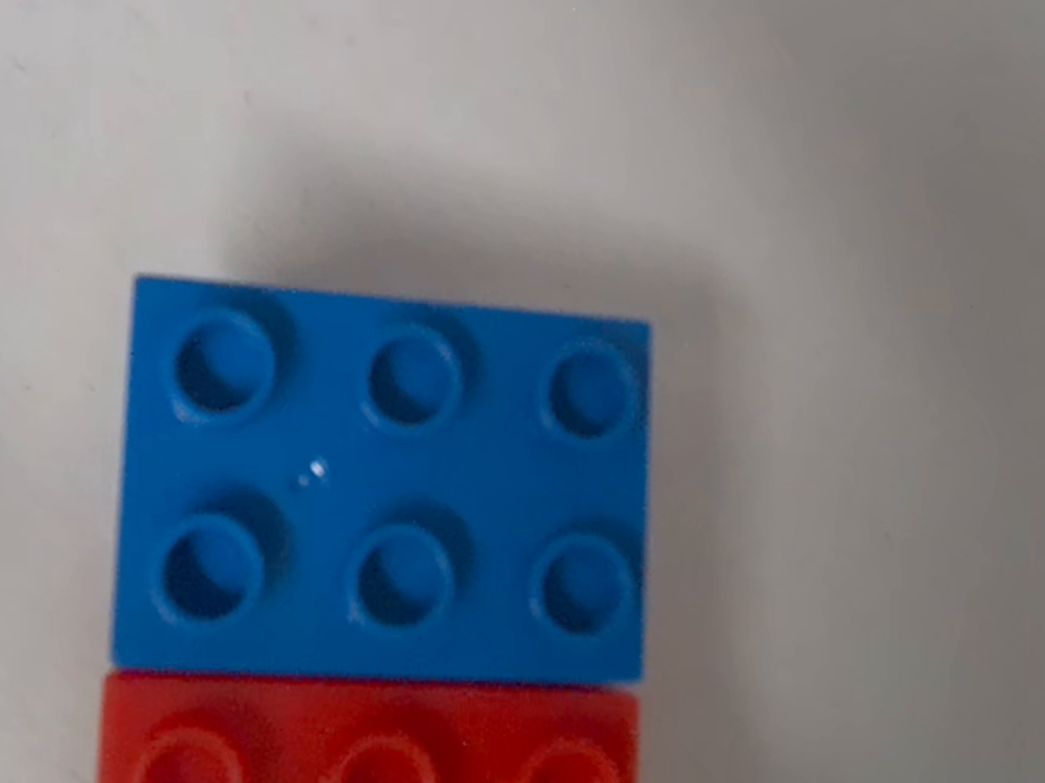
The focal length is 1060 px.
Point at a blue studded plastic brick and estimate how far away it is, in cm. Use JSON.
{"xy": [383, 511], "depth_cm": 8.2}
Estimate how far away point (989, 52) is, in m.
0.129
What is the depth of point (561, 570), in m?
0.084
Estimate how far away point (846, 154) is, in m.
0.127
